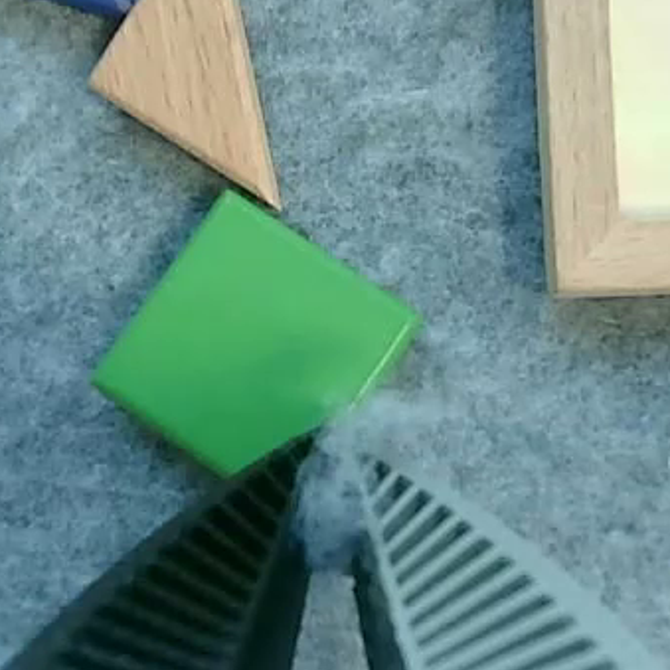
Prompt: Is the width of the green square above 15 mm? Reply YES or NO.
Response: YES

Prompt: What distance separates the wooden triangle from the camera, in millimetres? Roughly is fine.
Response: Its depth is about 134 mm.

